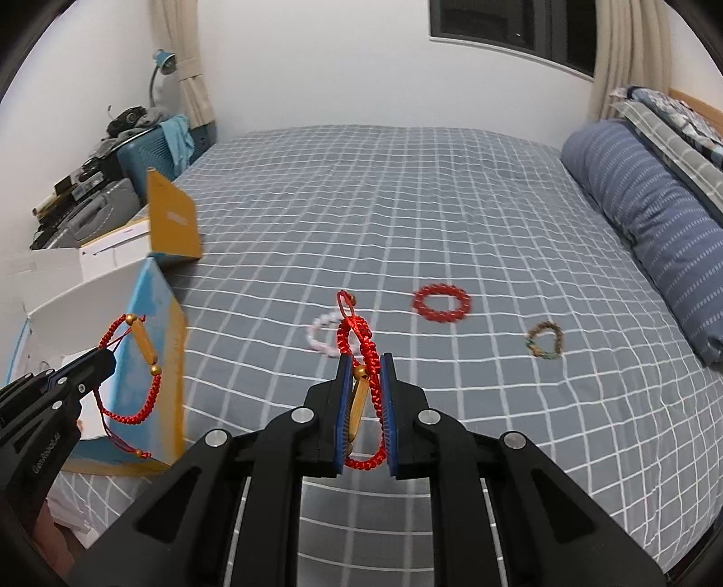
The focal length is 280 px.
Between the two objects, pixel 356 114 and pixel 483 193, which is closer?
pixel 483 193

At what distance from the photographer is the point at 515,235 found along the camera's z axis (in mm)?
500

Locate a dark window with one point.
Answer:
[511, 32]

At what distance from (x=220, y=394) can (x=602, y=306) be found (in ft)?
1.835

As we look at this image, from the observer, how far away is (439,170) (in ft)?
2.356

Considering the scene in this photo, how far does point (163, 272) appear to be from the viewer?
430mm

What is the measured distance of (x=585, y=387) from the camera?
0.246 meters

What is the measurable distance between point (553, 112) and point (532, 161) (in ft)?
1.065

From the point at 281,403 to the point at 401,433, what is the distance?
0.741 feet

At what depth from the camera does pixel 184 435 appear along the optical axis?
224mm

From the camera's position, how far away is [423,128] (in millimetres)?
905

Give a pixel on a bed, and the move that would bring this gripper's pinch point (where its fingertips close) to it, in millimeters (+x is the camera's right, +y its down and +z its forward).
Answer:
(407, 190), offset (92, -285, 503)

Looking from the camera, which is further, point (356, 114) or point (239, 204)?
point (356, 114)

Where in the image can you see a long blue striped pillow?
(656, 217)

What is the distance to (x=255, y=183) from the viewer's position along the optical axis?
0.718 m

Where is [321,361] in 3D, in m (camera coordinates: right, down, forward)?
(-0.052, 0.074, 0.298)

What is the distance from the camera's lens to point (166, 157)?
0.773 meters

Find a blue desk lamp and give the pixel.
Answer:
[163,64]

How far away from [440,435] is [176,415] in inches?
11.58

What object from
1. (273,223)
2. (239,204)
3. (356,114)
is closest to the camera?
(273,223)

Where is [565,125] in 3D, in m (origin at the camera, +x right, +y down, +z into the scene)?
(0.801, -0.689, 0.762)
